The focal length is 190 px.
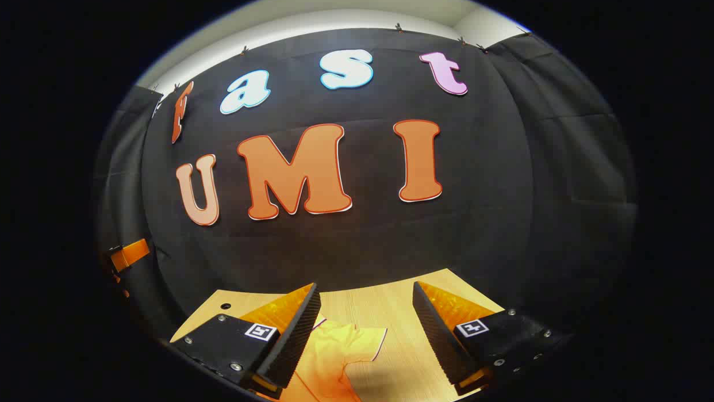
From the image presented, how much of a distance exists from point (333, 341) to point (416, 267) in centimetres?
44.6

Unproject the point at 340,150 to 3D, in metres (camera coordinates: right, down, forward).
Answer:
(-0.051, -0.168, 0.531)

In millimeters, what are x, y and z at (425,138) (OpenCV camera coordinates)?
(225, -233, 550)

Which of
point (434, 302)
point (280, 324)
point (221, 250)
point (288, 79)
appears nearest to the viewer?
point (280, 324)

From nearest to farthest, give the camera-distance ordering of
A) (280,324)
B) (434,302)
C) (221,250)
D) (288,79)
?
(280,324) < (434,302) < (288,79) < (221,250)

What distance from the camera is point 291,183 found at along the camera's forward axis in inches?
21.22

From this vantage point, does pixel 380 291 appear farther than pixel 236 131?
Yes

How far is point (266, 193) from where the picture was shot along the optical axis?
0.543m

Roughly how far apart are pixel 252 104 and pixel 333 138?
0.342m

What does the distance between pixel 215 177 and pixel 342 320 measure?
707 mm

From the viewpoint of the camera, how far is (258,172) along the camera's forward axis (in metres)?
0.523

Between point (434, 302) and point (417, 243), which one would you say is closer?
point (434, 302)

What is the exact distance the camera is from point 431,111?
0.540 metres

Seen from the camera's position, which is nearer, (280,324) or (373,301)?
(280,324)

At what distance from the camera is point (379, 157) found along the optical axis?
21.53 inches

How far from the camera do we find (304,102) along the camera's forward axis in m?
0.498

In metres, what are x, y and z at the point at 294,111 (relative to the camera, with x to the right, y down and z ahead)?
(-0.199, -0.322, 0.502)

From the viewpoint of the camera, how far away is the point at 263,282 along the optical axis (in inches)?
24.50

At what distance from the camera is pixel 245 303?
0.554m

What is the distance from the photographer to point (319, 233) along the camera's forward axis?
1.933 feet

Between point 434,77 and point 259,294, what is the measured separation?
1.247 meters

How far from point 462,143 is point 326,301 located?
0.839 meters

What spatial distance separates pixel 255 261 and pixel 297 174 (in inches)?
16.42
